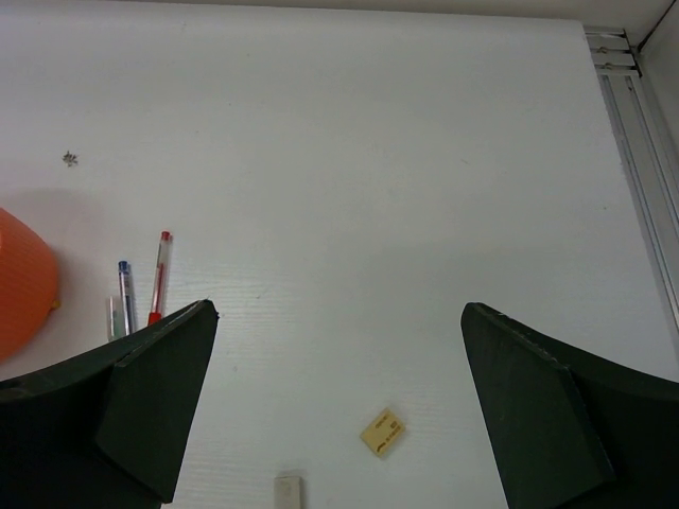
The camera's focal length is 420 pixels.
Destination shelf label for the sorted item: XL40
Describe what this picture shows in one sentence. A white tabletop seen between two dark gripper fingers holds a few pens, a small yellowish block, a pale block at the bottom edge and part of an orange object on the left.
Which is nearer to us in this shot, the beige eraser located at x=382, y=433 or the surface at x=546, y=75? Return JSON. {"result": "beige eraser located at x=382, y=433"}
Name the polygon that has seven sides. A polygon with seven sides is called a heptagon.
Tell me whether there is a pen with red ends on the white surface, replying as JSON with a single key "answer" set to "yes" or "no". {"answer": "yes"}
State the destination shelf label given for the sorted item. Shelf XL40
